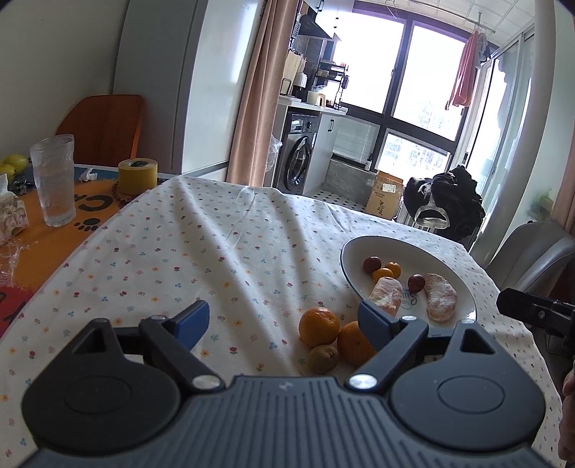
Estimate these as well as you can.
Compare the depth of the floral-clothed bench at (223, 252) and the spot at pixel (342, 322); which is closer to the camera? -> The spot at pixel (342, 322)
How far away does the spot at pixel (258, 138) sit from the point where this was shot? -> Approximately 1261 millimetres
Tell me how far into the scene the spot at pixel (438, 224) sits, measured from the camera. -> Approximately 1151 millimetres
Could you tell me how far apart the spot at pixel (386, 241) and the floral-clothed bench at (223, 252) really are? -> Approximately 249 millimetres
Could you estimate how far the spot at pixel (328, 127) is from the camera? -> Approximately 2333 millimetres
